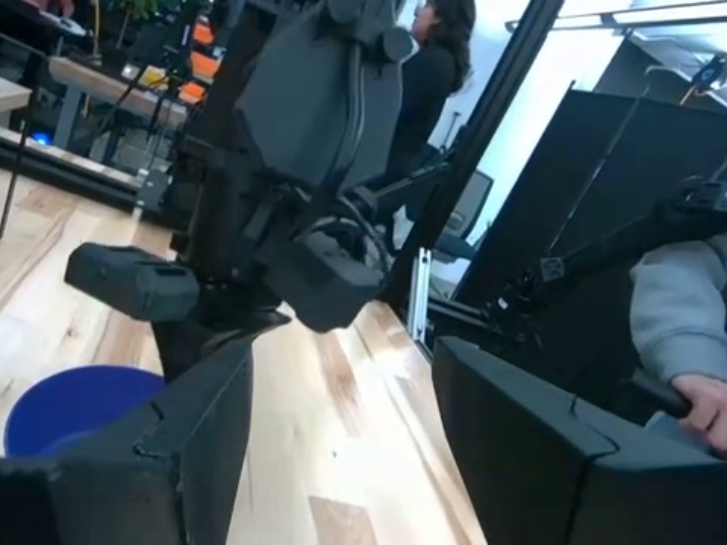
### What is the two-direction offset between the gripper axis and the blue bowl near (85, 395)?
left 14.4 cm, then down 11.4 cm

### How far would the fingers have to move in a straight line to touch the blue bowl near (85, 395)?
24.3 cm

